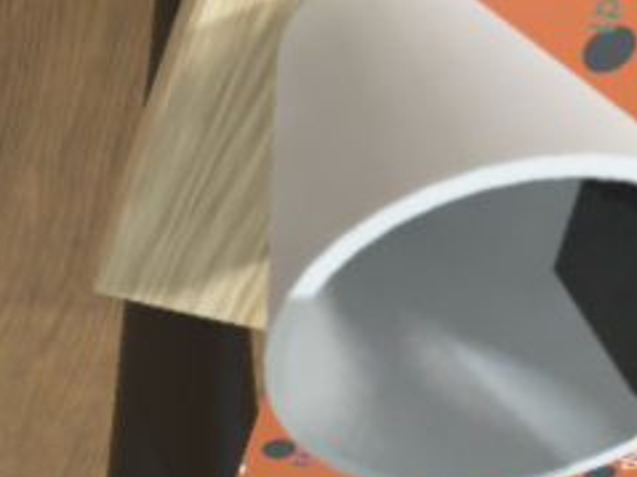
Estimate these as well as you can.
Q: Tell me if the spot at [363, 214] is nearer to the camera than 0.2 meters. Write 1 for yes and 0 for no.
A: 1
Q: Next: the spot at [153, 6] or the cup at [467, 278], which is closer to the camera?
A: cup at [467, 278]
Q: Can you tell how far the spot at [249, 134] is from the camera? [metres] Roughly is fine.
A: 0.19
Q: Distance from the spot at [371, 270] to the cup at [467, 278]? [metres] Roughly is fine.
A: 0.02
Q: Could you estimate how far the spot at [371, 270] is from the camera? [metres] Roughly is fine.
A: 0.16
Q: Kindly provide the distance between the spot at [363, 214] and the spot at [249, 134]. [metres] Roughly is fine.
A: 0.10
